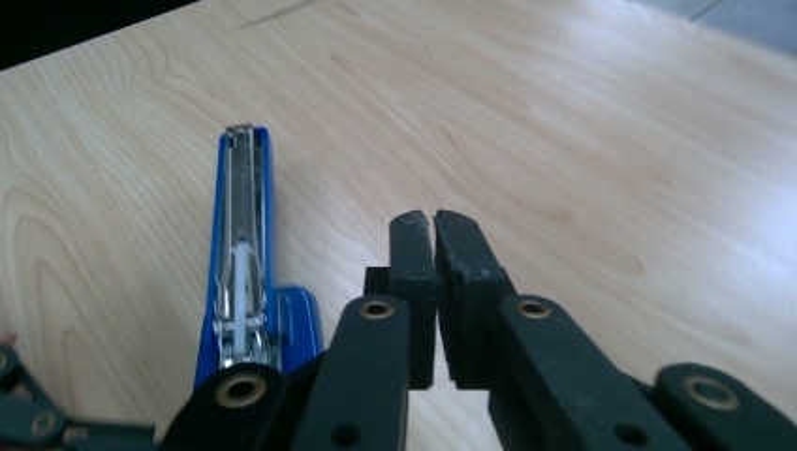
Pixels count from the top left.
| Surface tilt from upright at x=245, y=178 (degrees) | 81 |
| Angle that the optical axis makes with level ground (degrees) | 54 |
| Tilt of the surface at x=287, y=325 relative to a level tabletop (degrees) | 67 |
